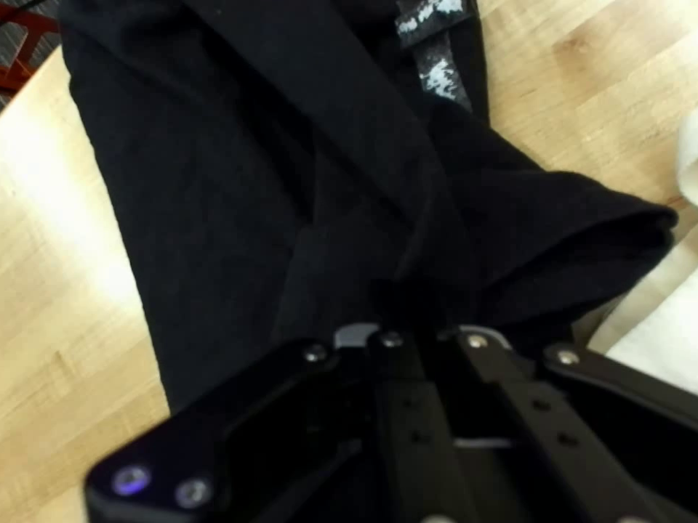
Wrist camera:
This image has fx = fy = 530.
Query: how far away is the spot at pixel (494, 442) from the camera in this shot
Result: 99 mm
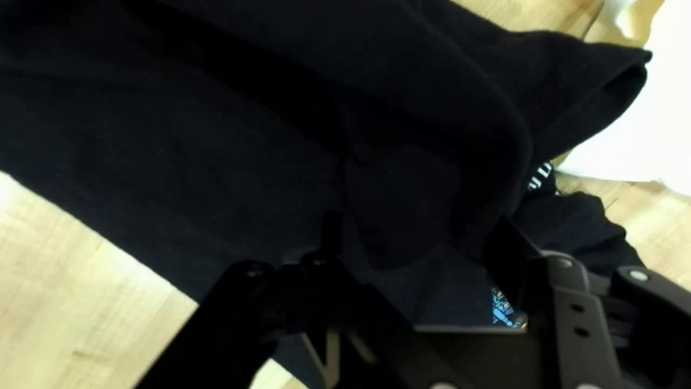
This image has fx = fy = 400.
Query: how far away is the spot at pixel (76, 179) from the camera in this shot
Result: 133 mm
